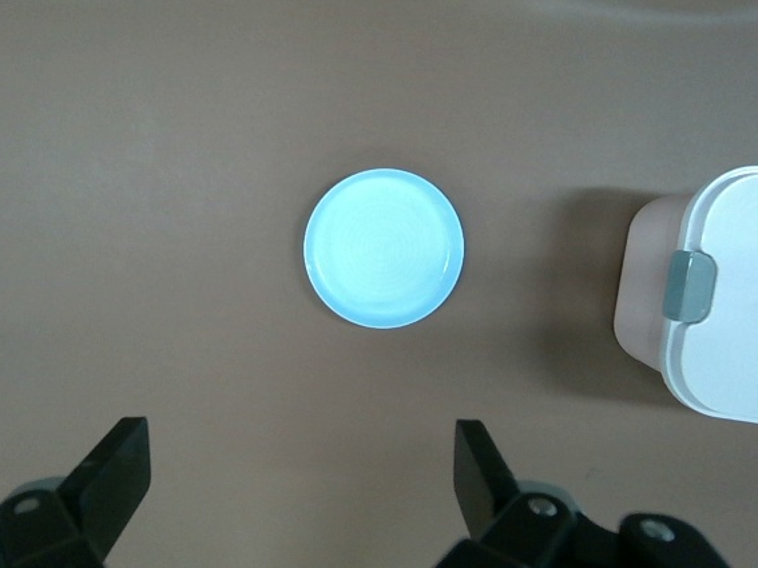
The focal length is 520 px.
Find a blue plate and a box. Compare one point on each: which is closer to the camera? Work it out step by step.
Blue plate: at (385, 247), depth ≈ 61.7 cm
Box: at (713, 326), depth ≈ 47.6 cm
Depths: 47.6 < 61.7
Closer: box
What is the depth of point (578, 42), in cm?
60.8
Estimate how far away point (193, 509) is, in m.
0.639
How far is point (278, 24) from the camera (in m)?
0.601
